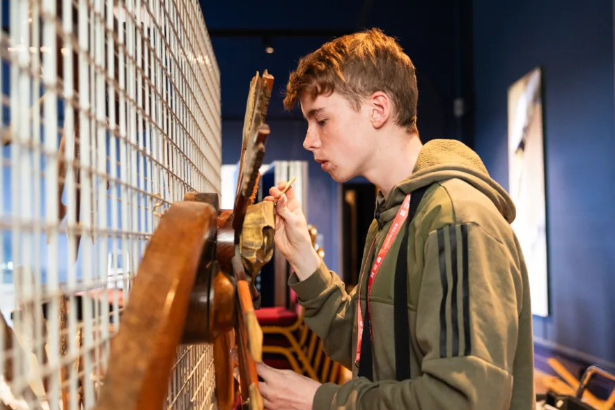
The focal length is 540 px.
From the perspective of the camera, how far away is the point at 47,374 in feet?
1.03

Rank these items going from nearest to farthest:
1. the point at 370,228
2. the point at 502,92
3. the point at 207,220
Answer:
1. the point at 207,220
2. the point at 370,228
3. the point at 502,92

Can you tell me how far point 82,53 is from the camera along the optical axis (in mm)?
380

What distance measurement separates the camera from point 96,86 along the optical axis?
428 millimetres

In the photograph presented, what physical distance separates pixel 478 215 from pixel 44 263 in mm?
576

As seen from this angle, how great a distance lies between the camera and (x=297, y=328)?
8.32 feet

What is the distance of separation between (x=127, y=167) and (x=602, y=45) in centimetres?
311

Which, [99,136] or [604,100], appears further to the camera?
[604,100]

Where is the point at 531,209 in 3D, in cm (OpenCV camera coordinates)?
(153, 3, 375)

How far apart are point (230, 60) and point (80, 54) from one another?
4.99 metres

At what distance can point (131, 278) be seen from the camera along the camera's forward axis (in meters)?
0.53

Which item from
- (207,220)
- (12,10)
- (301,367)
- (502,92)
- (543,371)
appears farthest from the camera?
(502,92)

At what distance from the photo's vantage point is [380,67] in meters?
0.99

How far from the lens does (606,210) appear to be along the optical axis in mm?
2886

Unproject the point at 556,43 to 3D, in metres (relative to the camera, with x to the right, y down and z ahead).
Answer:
(1.56, -1.02, 3.46)

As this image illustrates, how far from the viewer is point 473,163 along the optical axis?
911mm

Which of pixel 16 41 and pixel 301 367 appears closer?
pixel 16 41

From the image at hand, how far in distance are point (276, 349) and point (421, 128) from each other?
329 cm

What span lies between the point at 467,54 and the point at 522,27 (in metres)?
1.04

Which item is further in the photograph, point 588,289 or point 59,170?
point 588,289

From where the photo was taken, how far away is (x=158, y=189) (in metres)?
0.65

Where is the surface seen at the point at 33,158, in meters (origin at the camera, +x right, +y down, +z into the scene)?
(-0.16, -0.03, 0.31)

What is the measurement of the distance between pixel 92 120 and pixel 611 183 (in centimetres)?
298
